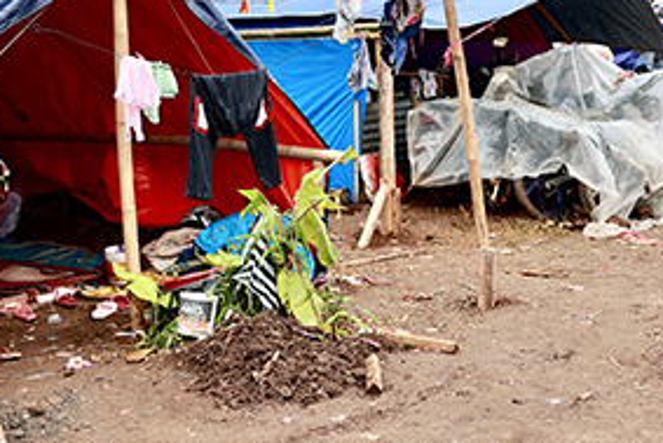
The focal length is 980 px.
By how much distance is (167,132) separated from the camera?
902cm

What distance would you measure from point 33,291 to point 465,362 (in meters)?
3.59

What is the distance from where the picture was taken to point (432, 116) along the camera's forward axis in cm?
1052

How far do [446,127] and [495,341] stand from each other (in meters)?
4.34

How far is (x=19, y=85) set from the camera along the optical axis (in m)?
9.57

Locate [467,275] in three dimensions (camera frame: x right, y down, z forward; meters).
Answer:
(1.15, 0.45, 8.18)

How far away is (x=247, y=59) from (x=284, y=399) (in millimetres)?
3137

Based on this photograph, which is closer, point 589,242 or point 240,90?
point 240,90

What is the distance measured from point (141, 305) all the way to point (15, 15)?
219 cm

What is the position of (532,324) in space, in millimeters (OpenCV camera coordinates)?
(1411, 714, 6776)

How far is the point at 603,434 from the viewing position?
4.92 m

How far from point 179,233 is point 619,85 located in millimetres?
5441

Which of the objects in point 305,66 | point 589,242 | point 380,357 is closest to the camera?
point 380,357

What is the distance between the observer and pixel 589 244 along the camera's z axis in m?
9.18

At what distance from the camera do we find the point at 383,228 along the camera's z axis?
966 cm

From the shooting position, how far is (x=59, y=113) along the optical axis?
377 inches

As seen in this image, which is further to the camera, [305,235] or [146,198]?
[146,198]

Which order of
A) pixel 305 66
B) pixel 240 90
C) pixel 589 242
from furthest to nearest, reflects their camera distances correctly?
pixel 305 66 → pixel 589 242 → pixel 240 90

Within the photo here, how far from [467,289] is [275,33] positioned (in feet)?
16.8

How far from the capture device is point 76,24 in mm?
8113

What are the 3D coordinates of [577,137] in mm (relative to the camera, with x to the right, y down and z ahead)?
(2489, -852, 9671)

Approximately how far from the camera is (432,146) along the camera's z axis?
10431mm

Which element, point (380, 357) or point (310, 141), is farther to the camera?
point (310, 141)
